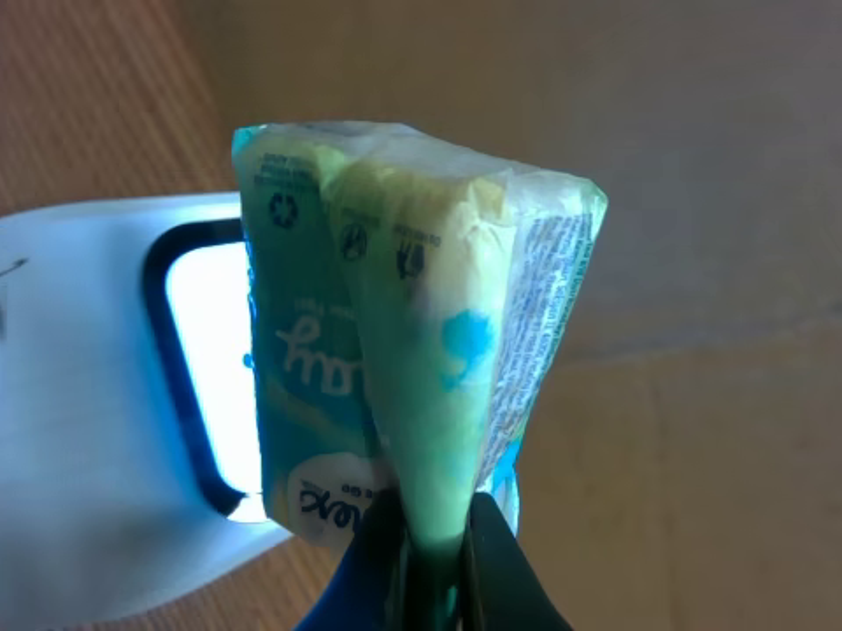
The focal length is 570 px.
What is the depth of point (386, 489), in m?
0.09
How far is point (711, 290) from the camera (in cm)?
20.3
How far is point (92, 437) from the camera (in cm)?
11.9
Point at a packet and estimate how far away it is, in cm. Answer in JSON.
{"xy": [418, 237], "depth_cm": 7.2}
